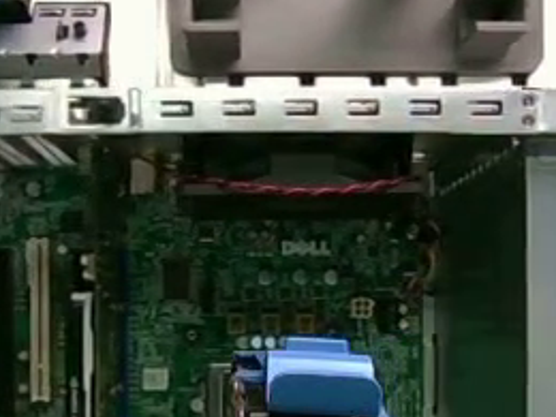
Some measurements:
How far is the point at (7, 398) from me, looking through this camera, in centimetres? 43 centimetres, roughly.
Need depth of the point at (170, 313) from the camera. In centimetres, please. Close to 45 centimetres.
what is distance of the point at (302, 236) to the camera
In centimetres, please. 46 centimetres or so.
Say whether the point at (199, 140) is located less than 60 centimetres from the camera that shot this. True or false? True.
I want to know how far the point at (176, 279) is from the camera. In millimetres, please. About 449 millimetres from the camera.
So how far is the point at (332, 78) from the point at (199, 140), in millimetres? I get 188 millimetres.
